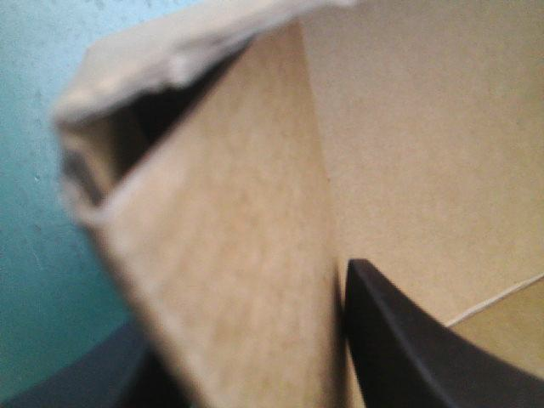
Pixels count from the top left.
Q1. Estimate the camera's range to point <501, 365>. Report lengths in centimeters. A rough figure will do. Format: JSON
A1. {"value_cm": 7}

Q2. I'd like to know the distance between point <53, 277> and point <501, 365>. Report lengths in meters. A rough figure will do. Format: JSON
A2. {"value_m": 0.24}

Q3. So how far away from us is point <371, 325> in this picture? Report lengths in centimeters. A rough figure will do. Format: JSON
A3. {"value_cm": 9}

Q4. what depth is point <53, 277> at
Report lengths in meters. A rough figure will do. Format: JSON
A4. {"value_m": 0.24}

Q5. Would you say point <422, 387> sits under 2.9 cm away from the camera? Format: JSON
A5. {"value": false}

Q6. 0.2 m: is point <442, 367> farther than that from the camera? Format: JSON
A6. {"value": false}

